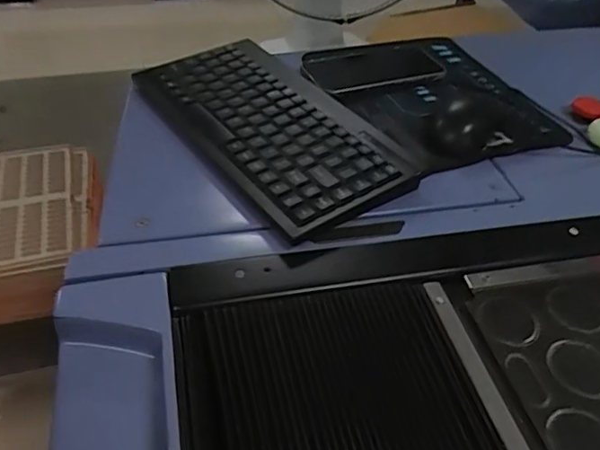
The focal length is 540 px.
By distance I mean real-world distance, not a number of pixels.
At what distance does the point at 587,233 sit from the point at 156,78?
436 millimetres

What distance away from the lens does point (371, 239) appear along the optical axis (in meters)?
0.430

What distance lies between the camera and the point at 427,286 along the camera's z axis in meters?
0.394

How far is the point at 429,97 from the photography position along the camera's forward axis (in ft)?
1.992

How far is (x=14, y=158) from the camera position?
806 millimetres

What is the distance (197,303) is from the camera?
0.370 m

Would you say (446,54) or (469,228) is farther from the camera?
(446,54)

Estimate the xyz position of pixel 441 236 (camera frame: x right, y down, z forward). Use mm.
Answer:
(115, 9, 437)

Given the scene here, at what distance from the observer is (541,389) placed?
0.342m

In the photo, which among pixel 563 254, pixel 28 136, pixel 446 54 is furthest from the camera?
pixel 28 136

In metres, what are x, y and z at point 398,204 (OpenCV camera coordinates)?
(0.084, -0.018, 0.460)

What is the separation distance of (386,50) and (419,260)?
35.9cm

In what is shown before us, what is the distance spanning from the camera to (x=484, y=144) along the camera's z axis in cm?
52.6

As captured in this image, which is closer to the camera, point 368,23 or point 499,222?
point 499,222

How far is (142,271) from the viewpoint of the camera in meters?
0.387

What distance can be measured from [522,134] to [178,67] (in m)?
0.366

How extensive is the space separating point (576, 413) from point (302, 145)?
28.8 cm

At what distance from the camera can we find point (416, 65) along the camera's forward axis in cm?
64.8

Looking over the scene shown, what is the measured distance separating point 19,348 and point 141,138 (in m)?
0.413

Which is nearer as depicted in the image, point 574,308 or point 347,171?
point 574,308

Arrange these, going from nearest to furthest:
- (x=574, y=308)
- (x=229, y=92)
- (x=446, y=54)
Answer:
(x=574, y=308)
(x=229, y=92)
(x=446, y=54)

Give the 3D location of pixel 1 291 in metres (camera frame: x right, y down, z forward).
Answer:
(-0.362, 0.080, 0.649)

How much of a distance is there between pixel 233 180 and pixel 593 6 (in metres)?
1.457
